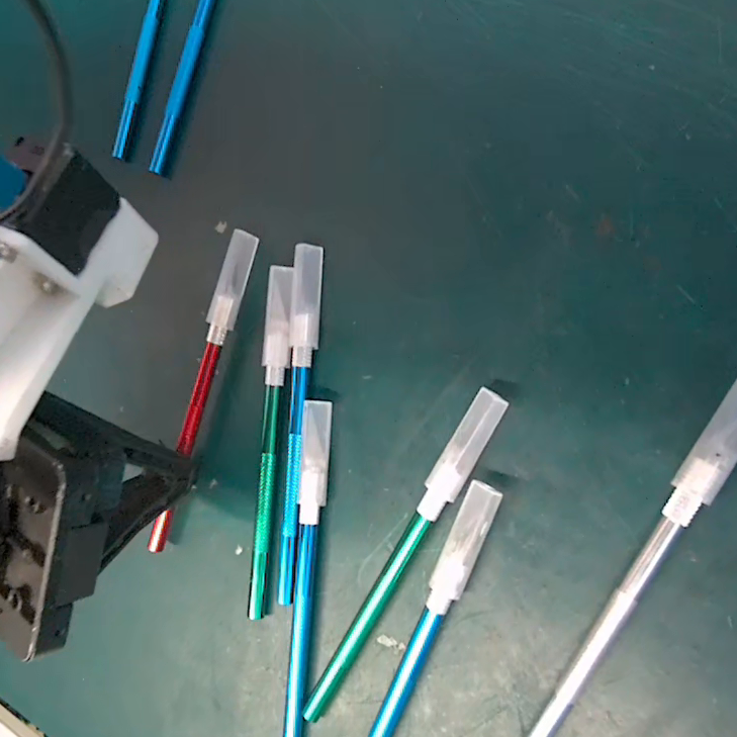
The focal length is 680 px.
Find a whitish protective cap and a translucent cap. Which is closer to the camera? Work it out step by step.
Whitish protective cap: pixel (455, 465), depth: about 25.0 cm
Translucent cap: pixel (239, 258), depth: about 30.9 cm
Comparison: 25.0 < 30.9
Answer: whitish protective cap
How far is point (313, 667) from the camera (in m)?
0.283
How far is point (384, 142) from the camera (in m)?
0.279
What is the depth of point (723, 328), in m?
0.218
